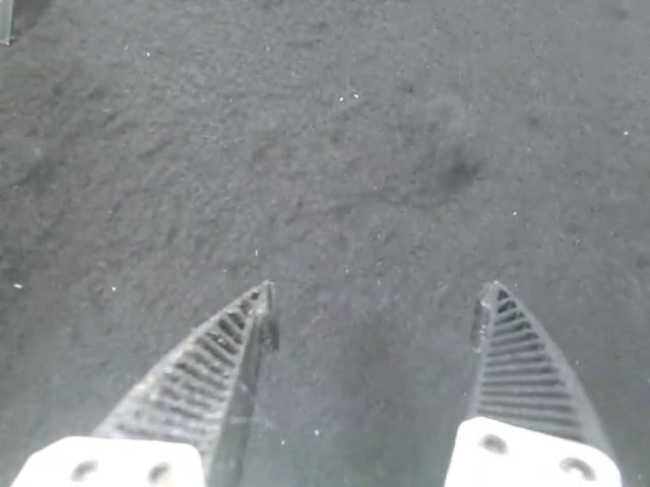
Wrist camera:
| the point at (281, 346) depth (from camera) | 16.6 cm |
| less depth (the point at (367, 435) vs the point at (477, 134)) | the point at (367, 435) |
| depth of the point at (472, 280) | 17.8 cm |
